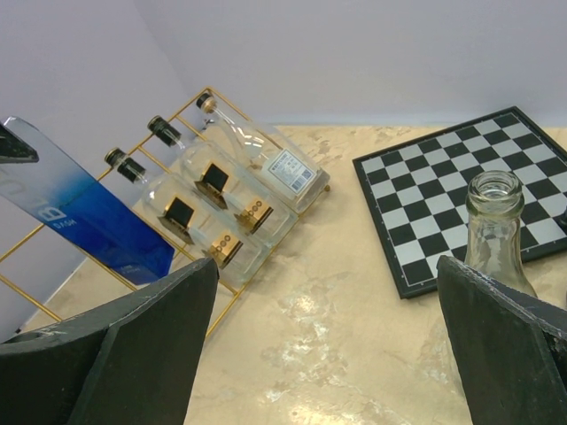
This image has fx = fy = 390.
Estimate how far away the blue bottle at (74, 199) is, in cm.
46.6
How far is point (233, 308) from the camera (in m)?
0.60
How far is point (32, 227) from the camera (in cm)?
76.1
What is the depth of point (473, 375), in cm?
11.1
